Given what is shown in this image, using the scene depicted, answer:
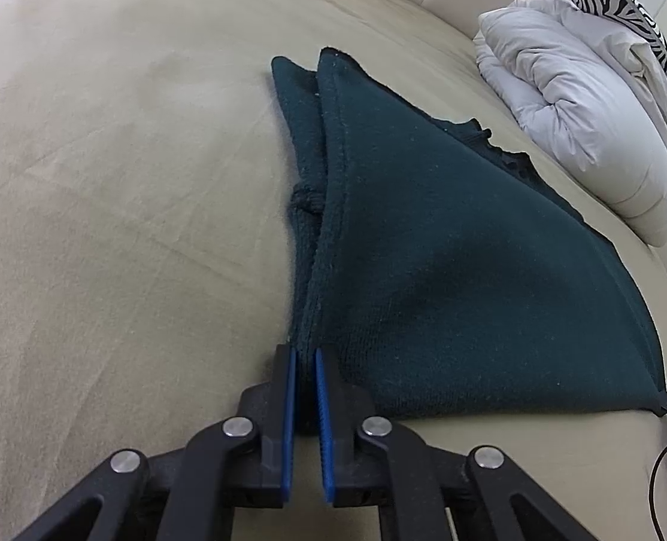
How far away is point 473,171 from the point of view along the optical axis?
0.244 meters

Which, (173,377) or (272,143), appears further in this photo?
(272,143)

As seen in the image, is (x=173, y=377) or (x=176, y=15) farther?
(x=176, y=15)

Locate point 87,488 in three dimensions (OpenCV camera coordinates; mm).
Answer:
(-47, 44, 50)

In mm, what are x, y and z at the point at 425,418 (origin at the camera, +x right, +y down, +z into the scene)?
(36, 57, 131)

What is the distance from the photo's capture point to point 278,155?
0.556ft

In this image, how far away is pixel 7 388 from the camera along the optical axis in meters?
0.062

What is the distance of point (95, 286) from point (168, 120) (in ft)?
0.308

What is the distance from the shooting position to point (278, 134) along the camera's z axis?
0.590 ft

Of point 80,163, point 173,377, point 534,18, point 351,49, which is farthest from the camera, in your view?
point 534,18

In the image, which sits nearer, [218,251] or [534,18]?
[218,251]

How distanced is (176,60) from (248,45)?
7.9 cm

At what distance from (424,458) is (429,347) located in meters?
0.077

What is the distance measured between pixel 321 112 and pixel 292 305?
12.6 cm

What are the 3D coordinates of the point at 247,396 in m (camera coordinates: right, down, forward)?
(-0.022, 0.033, 0.090)

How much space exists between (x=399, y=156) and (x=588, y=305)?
0.196m

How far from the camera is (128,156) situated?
0.406 ft

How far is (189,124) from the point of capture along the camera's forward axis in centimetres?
15.2

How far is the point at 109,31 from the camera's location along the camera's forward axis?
0.172 meters

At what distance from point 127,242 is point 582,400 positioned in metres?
0.255

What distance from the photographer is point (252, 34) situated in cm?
25.7

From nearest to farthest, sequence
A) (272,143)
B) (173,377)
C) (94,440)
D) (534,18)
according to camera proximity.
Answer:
(94,440), (173,377), (272,143), (534,18)

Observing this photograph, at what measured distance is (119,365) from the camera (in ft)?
0.275
